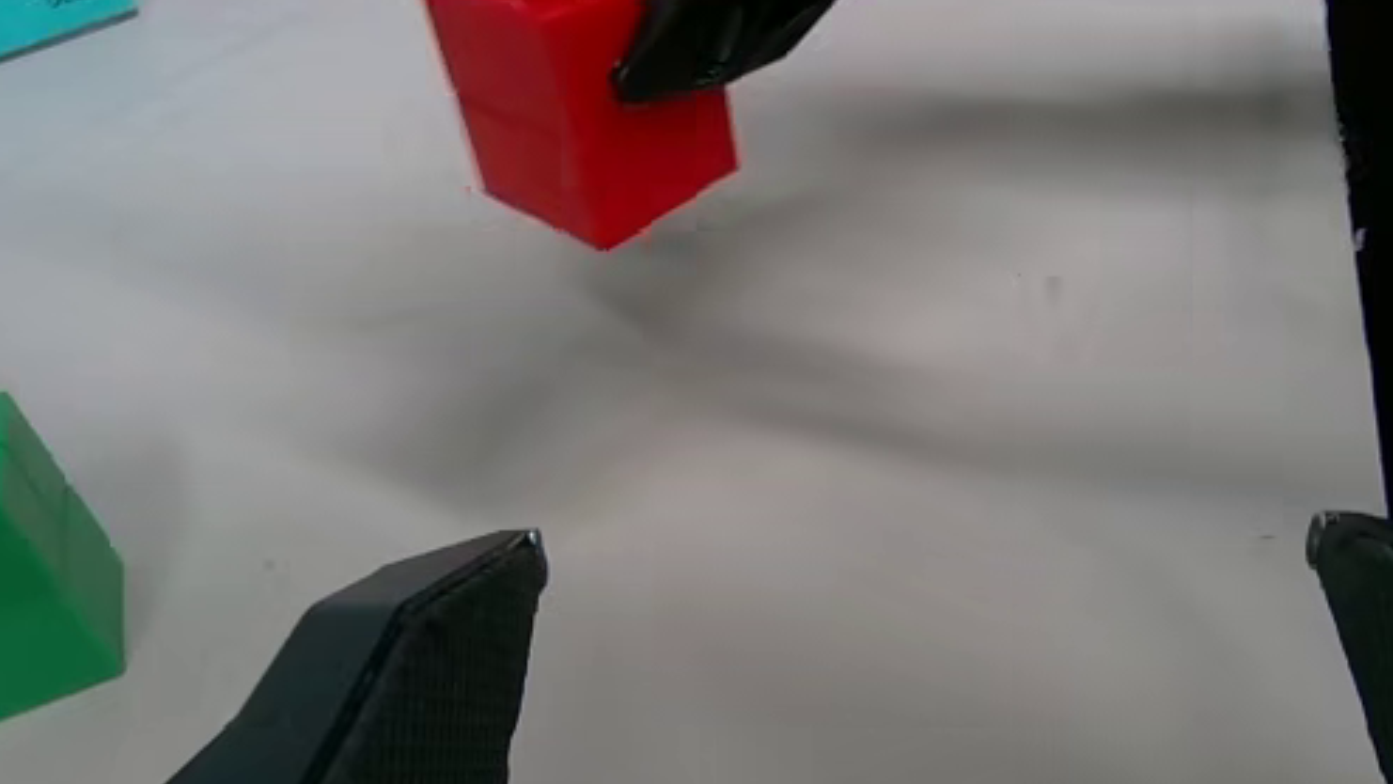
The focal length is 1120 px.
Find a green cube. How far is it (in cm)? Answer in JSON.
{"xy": [26, 573], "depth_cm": 15.7}
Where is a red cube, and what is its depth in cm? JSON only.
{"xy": [534, 7], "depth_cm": 15.0}
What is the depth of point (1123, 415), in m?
0.21
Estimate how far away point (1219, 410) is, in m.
0.21
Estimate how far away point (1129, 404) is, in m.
0.21
